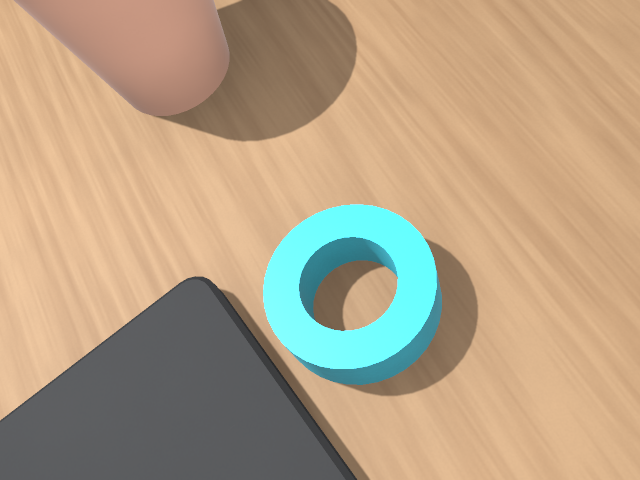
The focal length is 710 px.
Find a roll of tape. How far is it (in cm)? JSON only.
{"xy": [335, 249], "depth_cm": 23.7}
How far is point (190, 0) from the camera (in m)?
0.254
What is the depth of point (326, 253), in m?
0.237
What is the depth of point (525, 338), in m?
0.222
